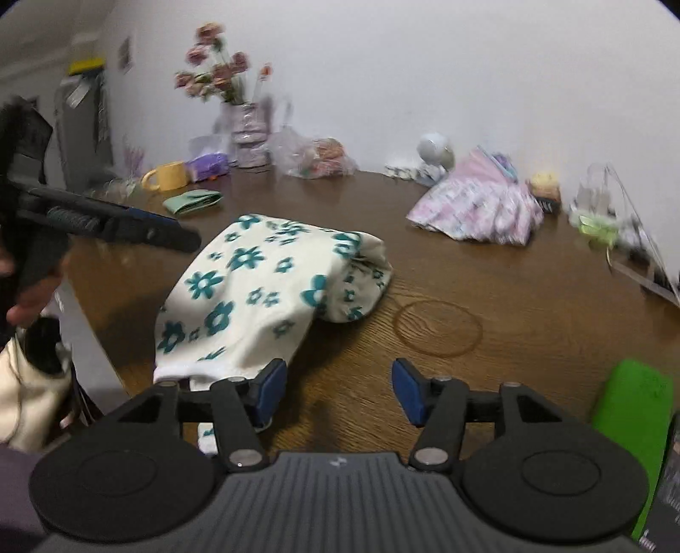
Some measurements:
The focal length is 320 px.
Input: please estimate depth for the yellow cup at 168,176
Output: 81.9 cm.
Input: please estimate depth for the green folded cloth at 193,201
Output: 61.1 cm.
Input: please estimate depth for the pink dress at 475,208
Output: 42.3 cm.
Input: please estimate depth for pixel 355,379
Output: 21.5 cm.
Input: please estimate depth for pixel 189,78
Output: 89.5 cm.
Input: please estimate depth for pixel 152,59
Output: 134.9 cm.
